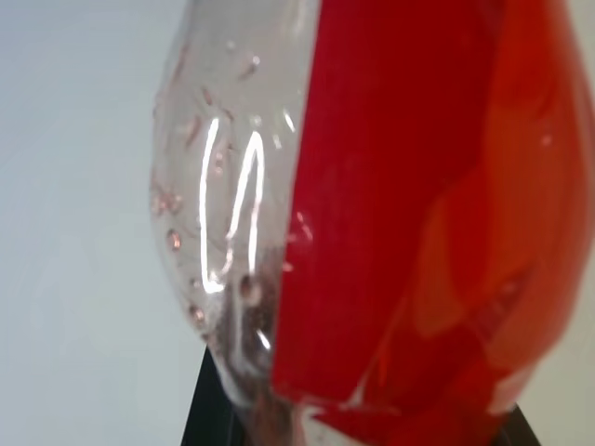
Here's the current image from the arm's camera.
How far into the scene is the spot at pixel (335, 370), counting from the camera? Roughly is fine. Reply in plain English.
Approximately 7 cm.
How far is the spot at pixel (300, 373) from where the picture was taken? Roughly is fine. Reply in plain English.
Approximately 7 cm.
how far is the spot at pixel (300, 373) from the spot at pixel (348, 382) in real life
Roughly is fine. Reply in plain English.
About 1 cm apart.
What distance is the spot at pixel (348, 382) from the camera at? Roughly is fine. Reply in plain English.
I'd estimate 7 cm.
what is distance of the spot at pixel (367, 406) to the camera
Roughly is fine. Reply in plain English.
Around 6 cm.
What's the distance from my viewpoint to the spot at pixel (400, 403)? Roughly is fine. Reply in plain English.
It's roughly 6 cm from the lens.
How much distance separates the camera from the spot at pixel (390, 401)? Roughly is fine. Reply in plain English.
Approximately 6 cm.
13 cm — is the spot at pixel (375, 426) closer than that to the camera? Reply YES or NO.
YES
